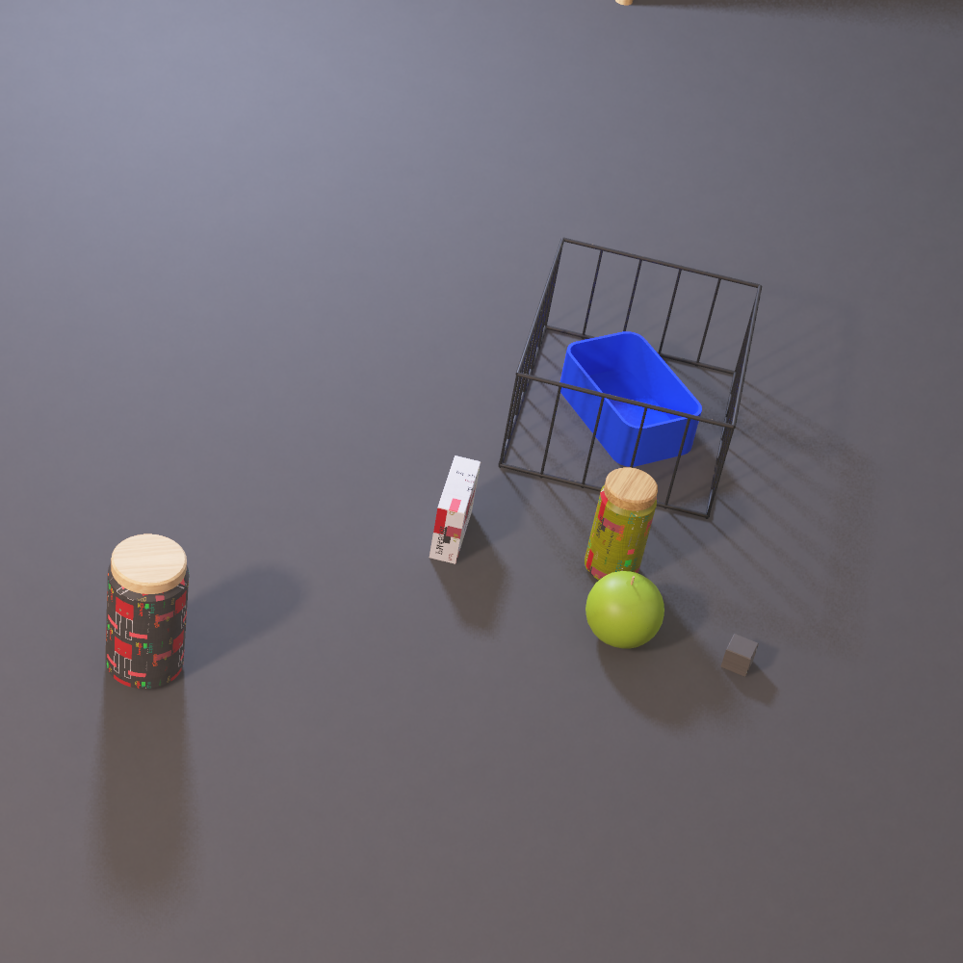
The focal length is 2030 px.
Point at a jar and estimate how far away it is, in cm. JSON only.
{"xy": [621, 523], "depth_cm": 214.2}
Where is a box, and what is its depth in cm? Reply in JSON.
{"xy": [455, 509], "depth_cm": 215.0}
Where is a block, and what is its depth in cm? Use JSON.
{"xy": [740, 655], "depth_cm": 211.5}
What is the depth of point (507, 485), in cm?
230.6
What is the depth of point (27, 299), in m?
2.439
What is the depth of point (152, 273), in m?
2.512
